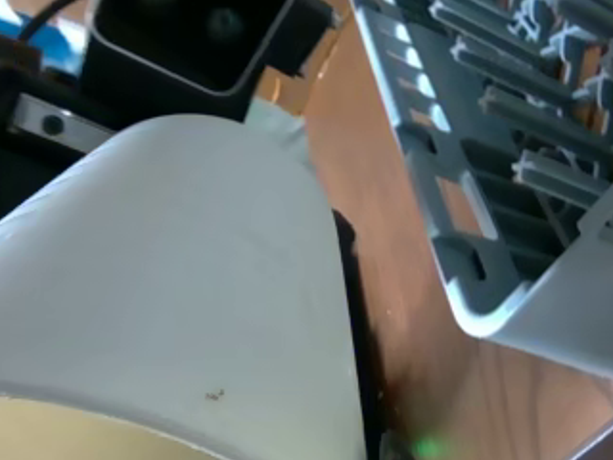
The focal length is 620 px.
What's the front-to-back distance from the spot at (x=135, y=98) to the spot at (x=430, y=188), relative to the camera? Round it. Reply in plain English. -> The distance from the camera to the spot at (x=430, y=188) exceeds that to the spot at (x=135, y=98) by 13 centimeters.
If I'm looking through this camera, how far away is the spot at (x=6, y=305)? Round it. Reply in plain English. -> Relative to the camera, the spot at (x=6, y=305) sits at a depth of 7 centimeters.
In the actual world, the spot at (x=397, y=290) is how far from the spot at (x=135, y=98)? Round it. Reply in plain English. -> The straight-line distance between the spot at (x=397, y=290) and the spot at (x=135, y=98) is 36 centimeters.
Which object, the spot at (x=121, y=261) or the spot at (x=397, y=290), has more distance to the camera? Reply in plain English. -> Between the spot at (x=121, y=261) and the spot at (x=397, y=290), the greater distance from the camera belongs to the spot at (x=397, y=290).
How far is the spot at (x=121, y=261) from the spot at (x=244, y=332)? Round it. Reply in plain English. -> distance from the spot at (x=121, y=261) to the spot at (x=244, y=332) is roughly 2 centimeters
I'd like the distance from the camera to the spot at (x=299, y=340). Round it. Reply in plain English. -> The spot at (x=299, y=340) has a depth from the camera of 8 centimeters.
